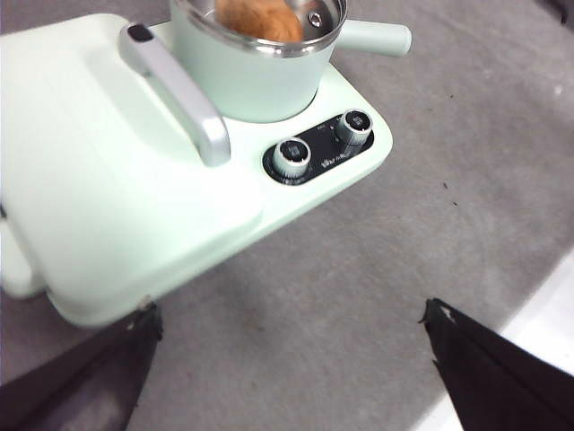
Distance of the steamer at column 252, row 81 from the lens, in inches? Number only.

13.8

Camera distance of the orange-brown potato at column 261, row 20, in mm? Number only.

355

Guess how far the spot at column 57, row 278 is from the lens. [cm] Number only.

26.2

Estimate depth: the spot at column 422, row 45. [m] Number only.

0.633

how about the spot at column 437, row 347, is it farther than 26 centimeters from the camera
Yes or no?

no

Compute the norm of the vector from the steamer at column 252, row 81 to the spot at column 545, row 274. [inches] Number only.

15.3

